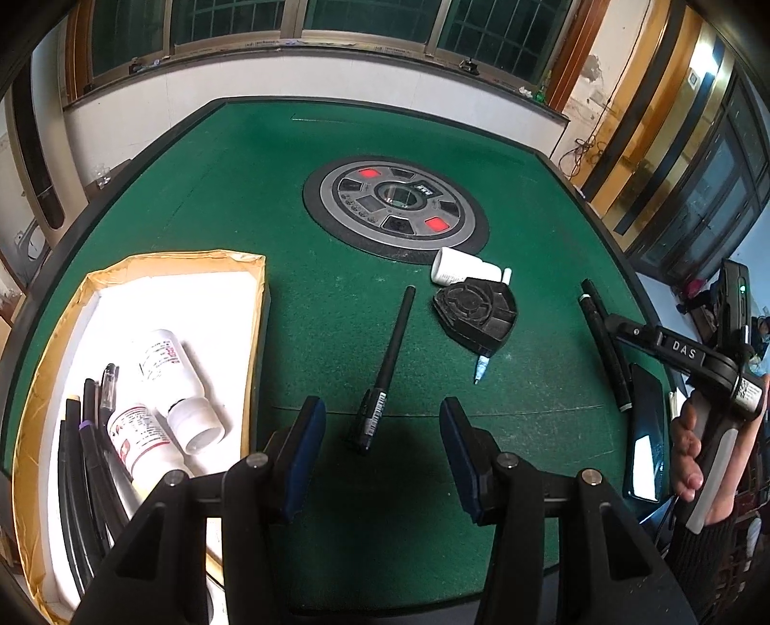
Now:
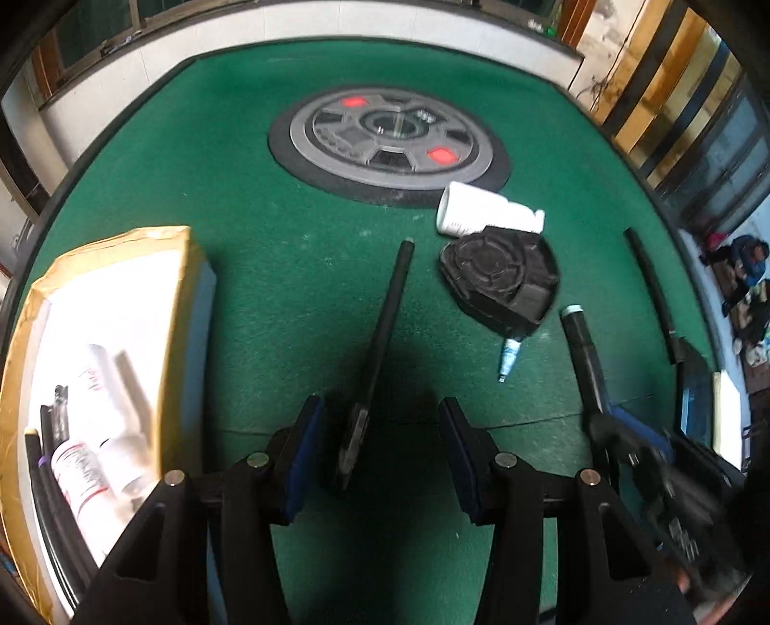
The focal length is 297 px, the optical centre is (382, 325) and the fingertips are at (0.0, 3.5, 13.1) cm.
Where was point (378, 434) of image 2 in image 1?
[385, 424]
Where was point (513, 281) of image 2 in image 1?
[484, 314]
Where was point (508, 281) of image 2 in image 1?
[480, 315]
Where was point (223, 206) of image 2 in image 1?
[270, 247]
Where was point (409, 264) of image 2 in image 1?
[411, 302]
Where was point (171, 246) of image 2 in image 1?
[248, 269]
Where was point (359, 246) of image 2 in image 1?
[375, 288]
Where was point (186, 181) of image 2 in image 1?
[235, 219]
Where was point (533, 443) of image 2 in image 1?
[502, 430]
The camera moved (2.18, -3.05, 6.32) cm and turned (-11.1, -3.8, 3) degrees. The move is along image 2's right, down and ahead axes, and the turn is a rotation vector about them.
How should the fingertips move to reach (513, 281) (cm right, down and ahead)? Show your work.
In image 1: (484, 314)
Lens distortion: too large to triangulate
Depth by eye: about 14.1 cm
Right of the camera: about 6.7 cm
Down from the camera: about -2.3 cm
Offset = (right, down, depth) - fingertips = (6.7, -2.3, 14.1) - (0.0, 3.5, 13.1) = (6.7, -5.8, 1.0) cm
Would the fingertips close on that exact spot? no
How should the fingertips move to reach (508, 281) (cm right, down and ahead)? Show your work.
In image 1: (480, 315)
Lens distortion: small
With the camera's turn undone = (480, 315) rotated by (11.1, 3.8, -3) degrees = (503, 249)
Parallax in y = 249 - 281 = -32 px
Pixels from centre = 249 - 325 = -76 px
Depth = (focal length * move down - pixels from centre * move ahead) / parallax = (297 * (-3.05) - (-76) * 6.32) / (-32) = (-905.85 - (-480.32)) / (-32) = -425.53 / (-32) = 13.3 cm
Right of the camera: about 6.1 cm
Down from the camera: about -2.1 cm
Offset = (right, down, depth) - fingertips = (6.1, -2.1, 13.3) - (0.0, 3.5, 13.1) = (6.1, -5.6, 0.2) cm
Would the fingertips close on that exact spot? no
